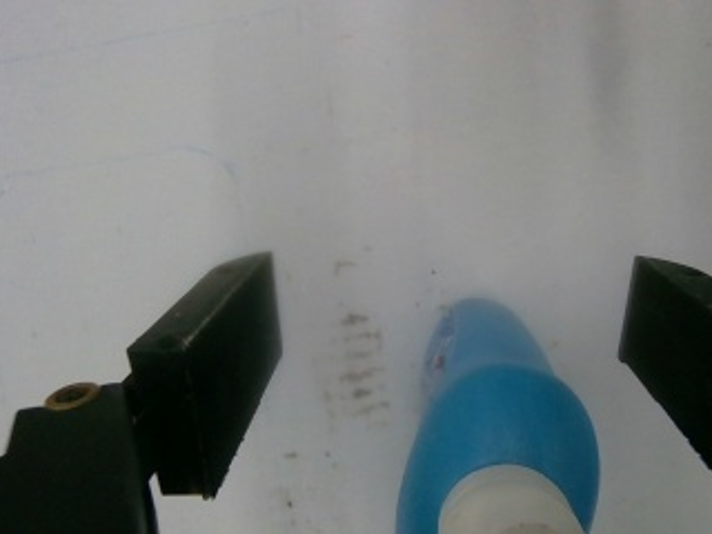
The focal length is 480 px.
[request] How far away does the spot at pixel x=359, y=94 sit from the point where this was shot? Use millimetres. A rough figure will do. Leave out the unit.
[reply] 287
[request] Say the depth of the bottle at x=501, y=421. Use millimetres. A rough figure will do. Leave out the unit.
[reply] 116
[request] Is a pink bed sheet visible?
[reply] No
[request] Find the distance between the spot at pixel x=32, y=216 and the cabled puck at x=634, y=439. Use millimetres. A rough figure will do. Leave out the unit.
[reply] Not in view
